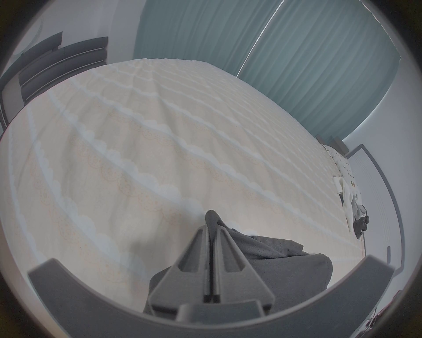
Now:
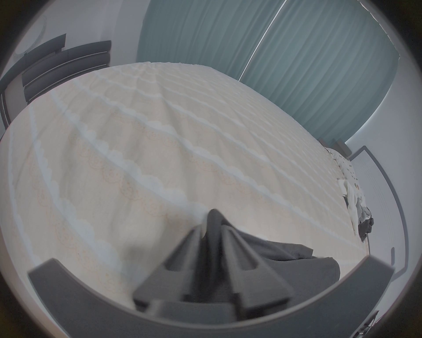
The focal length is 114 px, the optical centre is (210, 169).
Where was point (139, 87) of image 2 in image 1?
[136, 86]
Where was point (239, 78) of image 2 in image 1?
[237, 74]
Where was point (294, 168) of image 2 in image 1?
[288, 165]
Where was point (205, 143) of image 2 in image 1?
[199, 141]
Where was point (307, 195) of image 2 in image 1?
[300, 192]
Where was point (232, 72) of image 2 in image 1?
[230, 68]
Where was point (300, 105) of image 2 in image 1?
[298, 102]
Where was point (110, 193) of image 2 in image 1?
[110, 191]
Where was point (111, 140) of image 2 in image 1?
[108, 140]
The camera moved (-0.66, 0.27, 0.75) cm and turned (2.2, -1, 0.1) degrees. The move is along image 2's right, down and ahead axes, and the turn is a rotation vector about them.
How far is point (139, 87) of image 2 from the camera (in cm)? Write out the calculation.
Same point in image 1: (136, 86)
Lens distortion: too large to triangulate
Depth by eye ≈ 20.5 cm
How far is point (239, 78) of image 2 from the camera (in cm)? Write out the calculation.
Same point in image 1: (237, 74)
Lens distortion: too large to triangulate
Depth by eye ≈ 108.4 cm
